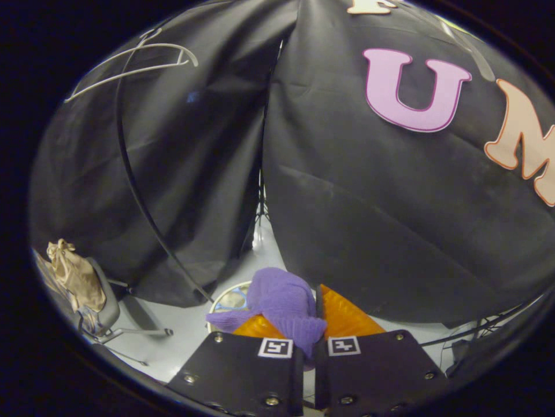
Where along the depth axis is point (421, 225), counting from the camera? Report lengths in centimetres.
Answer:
roughly 41.5 centimetres
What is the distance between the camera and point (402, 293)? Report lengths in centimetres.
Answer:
roughly 53.4 centimetres
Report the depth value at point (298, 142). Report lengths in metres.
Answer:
roughly 0.603 metres
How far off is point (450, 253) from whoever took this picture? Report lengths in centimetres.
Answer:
roughly 35.9 centimetres
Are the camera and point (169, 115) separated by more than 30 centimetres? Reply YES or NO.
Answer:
YES
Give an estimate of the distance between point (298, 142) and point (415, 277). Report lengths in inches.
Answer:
roughly 27.4 inches
